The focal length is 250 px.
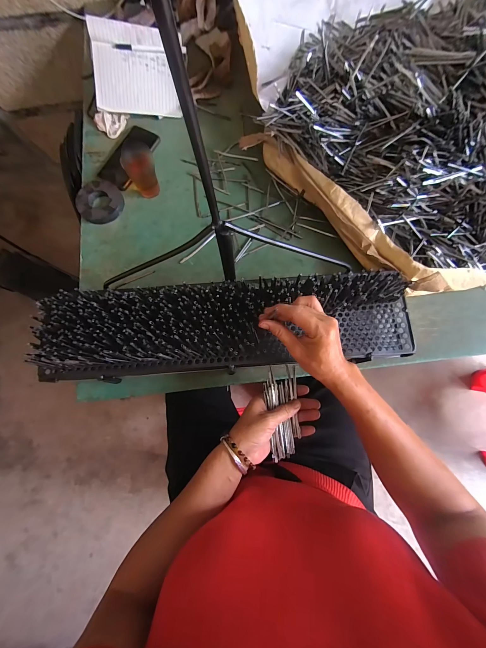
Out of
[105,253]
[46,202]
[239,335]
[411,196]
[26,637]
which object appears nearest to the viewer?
[239,335]

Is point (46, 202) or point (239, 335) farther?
point (46, 202)

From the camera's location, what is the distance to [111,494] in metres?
1.009

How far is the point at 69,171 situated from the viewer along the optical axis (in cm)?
59.5

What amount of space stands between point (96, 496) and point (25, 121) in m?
1.522

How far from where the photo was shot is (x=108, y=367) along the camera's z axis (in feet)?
1.341

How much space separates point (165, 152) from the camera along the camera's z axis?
602mm

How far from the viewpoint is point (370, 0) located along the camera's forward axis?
27.08 inches

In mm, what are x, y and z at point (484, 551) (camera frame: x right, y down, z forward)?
(224, 210, 235)

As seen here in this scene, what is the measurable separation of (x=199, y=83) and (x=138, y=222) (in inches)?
15.47

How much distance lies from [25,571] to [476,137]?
181.9 cm

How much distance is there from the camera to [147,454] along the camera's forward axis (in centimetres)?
103.1

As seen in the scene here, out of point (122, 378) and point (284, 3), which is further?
point (284, 3)

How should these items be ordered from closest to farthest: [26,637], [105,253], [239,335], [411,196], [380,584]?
[380,584], [239,335], [411,196], [105,253], [26,637]

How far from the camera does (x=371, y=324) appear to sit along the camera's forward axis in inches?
16.71

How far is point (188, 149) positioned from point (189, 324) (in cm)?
48.0

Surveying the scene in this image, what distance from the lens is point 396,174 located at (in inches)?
17.56

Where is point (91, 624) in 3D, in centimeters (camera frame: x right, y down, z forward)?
(-16.5, 32.6, 27.6)

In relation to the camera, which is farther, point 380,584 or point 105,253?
point 105,253

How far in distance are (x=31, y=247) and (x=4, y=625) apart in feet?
5.205

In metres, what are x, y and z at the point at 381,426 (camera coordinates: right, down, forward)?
(0.169, 0.125, 0.309)

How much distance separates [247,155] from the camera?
59.2cm

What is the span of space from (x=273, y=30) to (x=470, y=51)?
0.443 metres
